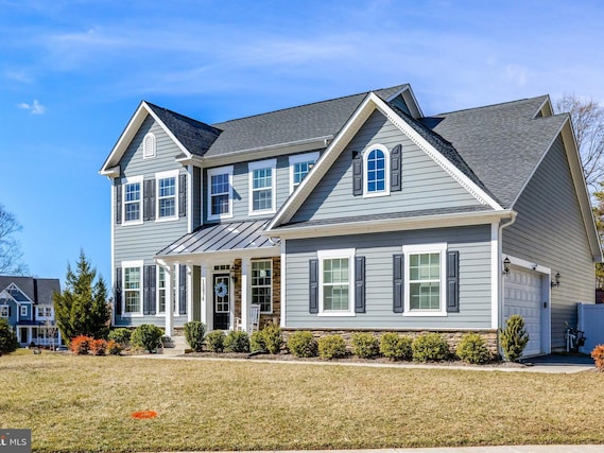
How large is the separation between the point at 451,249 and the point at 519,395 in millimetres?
5639

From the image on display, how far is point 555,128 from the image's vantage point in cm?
1880

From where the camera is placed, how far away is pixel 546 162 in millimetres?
19613

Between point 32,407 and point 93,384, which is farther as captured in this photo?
point 93,384

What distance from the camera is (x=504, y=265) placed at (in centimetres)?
1618

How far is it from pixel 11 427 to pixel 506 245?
38.9 feet

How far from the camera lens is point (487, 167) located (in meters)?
17.8

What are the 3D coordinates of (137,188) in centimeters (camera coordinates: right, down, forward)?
(-620, -144, 2538)

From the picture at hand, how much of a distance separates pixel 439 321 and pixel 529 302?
3777mm

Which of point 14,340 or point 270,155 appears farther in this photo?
point 14,340

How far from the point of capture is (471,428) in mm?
9087

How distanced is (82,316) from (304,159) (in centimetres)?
951

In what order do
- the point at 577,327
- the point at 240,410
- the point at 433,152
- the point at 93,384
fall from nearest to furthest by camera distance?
the point at 240,410 < the point at 93,384 < the point at 433,152 < the point at 577,327

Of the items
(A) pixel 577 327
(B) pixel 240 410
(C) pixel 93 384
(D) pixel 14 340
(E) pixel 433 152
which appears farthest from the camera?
(D) pixel 14 340

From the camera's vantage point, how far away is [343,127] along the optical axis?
18.1 meters

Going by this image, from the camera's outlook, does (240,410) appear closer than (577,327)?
Yes

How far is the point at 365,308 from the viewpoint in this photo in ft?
57.9

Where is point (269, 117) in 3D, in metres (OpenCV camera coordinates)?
(-1.26, -4.18, 25.79)

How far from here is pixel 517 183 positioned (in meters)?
16.6

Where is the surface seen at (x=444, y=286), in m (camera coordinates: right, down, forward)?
(3.45, 1.47, 16.40)

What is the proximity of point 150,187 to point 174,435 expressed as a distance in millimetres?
17115

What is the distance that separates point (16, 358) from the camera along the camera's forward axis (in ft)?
65.5

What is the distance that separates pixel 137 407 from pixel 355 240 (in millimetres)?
8740
